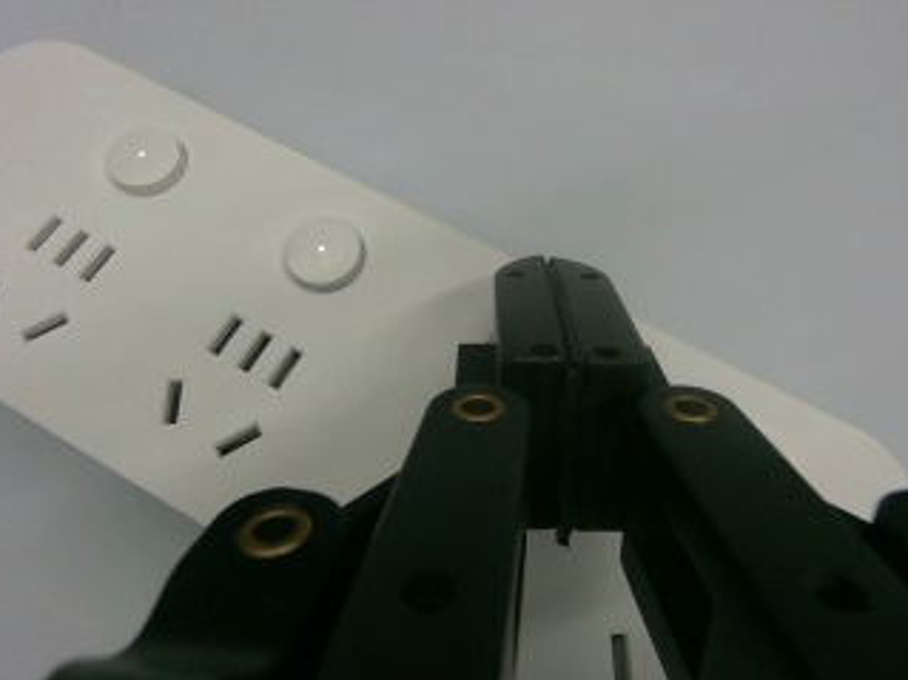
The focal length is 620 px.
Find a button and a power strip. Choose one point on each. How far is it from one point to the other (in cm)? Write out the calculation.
Button: at (146, 155), depth: about 12.1 cm
Power strip: at (214, 308), depth: about 11.2 cm
Offset in the image plane: about 3.6 cm
Depth offset = 12.1 - 11.2 = 0.9 cm
Total distance = sqrt(offset in the image plane^2 + depth offset^2) = sqrt(3.6^2 + 0.9^2) = 3.7 cm
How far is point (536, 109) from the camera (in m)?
0.173
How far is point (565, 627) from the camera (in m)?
0.095
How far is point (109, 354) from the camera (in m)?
0.108
